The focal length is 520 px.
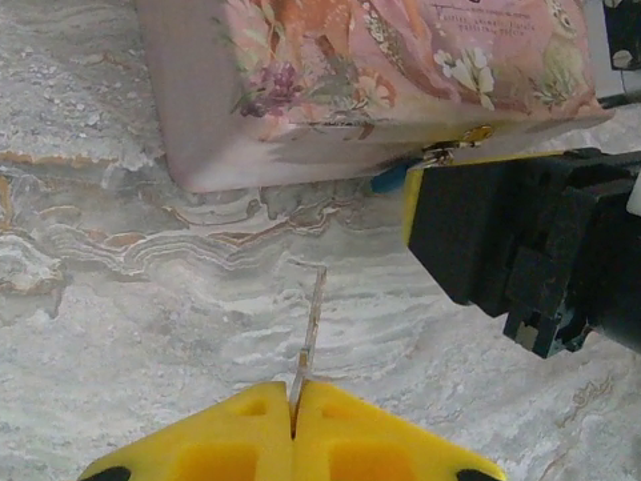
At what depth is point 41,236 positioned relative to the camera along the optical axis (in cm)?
20.3

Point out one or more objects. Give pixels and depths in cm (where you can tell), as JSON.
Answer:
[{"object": "key", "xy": [312, 329]}, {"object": "pink flowery box", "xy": [359, 20], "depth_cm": 20.6}, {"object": "padlock", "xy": [385, 177], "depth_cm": 28.7}]

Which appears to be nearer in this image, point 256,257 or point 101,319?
point 101,319

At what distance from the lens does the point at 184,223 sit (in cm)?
23.7

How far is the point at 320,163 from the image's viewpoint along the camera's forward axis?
9.29 inches

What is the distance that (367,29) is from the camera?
207 millimetres

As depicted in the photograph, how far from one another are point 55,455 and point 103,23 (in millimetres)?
188

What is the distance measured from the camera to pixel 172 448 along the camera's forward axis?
6.9 centimetres

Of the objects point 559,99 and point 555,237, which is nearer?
point 555,237

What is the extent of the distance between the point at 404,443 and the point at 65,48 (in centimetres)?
22.6

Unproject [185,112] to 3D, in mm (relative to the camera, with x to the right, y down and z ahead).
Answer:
(-55, -52, 209)

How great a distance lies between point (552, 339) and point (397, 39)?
13.0cm

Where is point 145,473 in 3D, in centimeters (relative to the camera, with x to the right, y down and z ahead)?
(-2.1, 2.8, 6.3)

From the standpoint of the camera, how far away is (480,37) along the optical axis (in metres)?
0.248

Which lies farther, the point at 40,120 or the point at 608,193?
the point at 40,120

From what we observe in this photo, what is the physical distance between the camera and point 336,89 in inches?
7.52

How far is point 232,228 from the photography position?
0.822 ft

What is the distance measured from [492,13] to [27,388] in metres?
0.265
